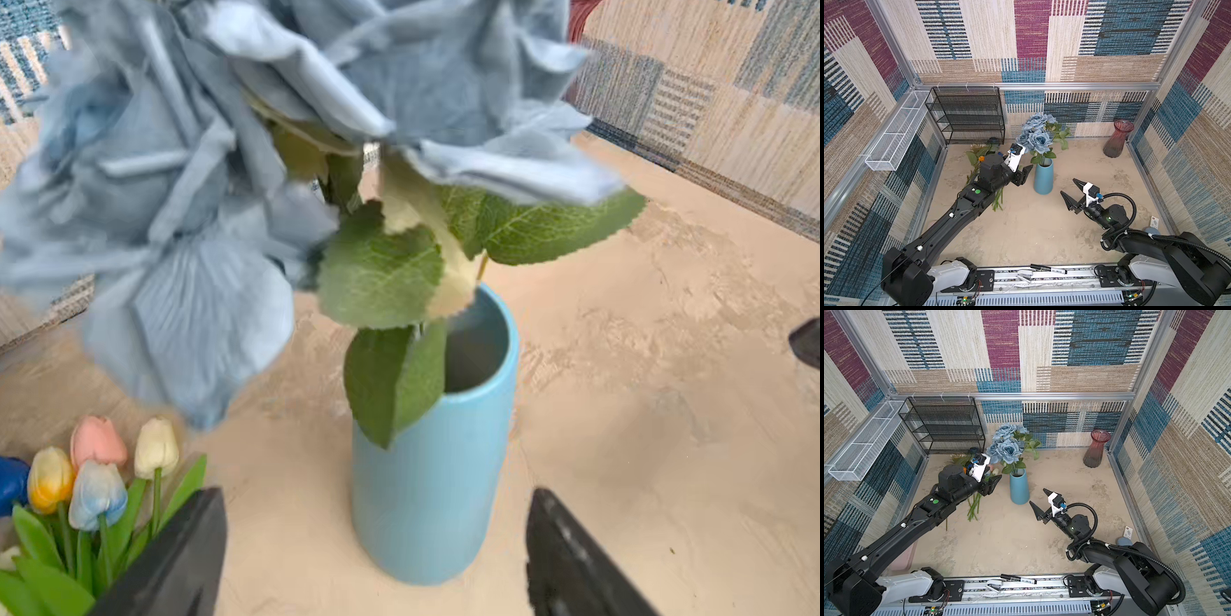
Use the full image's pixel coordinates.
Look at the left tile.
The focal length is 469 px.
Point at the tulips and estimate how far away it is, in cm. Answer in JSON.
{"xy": [90, 477], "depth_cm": 34.2}
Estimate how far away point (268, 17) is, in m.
0.09
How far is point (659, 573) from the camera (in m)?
0.33
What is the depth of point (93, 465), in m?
0.35
